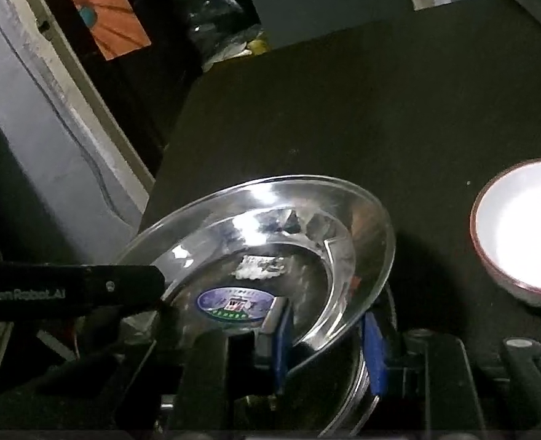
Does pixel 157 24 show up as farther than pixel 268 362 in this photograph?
Yes

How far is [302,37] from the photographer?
3.806 feet

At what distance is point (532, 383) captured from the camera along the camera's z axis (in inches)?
2.62

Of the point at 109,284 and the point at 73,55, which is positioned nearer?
the point at 109,284

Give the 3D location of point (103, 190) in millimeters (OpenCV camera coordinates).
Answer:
(-401, -67, 1042)

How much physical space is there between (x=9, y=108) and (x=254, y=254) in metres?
0.915

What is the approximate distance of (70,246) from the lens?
1.173m

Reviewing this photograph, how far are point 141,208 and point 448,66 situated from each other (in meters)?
0.863

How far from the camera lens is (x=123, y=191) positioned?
104.7 centimetres

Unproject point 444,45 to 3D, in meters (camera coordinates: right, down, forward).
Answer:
(0.170, -0.174, 0.407)

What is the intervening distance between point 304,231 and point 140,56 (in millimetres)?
1633

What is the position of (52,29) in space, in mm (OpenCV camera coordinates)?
(-462, -382, 809)

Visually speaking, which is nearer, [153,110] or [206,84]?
[206,84]

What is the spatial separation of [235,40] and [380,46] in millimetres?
1275

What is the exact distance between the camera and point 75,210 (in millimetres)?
1086

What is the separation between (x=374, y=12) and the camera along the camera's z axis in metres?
1.081

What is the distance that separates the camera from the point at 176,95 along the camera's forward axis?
1.727m

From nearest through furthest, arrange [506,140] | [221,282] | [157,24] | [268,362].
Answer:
1. [268,362]
2. [221,282]
3. [506,140]
4. [157,24]

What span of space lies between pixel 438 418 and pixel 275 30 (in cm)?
121.5

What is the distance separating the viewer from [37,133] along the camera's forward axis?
92.8 cm

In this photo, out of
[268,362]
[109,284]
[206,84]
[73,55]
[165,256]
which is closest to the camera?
[268,362]

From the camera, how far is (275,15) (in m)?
1.119

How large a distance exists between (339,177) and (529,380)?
271 millimetres
